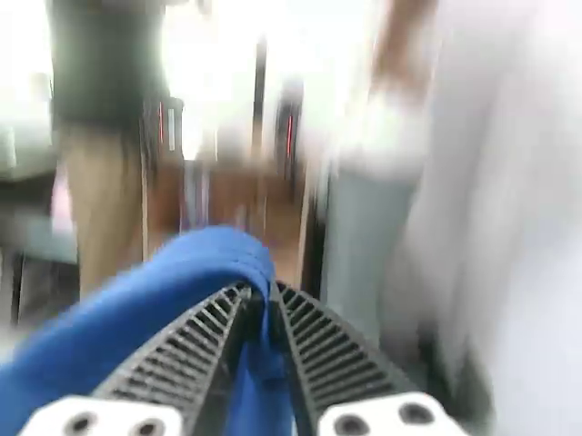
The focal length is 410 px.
Prompt: please estimate depth for point x=325, y=29
Answer in feet.
Response: Approximately 5.3 feet.

Prompt: Point x=346, y=391 and point x=245, y=97: which one is nearer to the camera?
Response: Point x=346, y=391.

Prompt: Camera distance of point x=217, y=173? Answer in feet.
Response: Approximately 4.6 feet.

Prompt: Between point x=371, y=411 and point x=281, y=48, what's closest to the camera?
Response: Point x=371, y=411.

Prompt: How far does the camera sit from point x=22, y=27? Answer in feet.
Response: Approximately 6.2 feet.

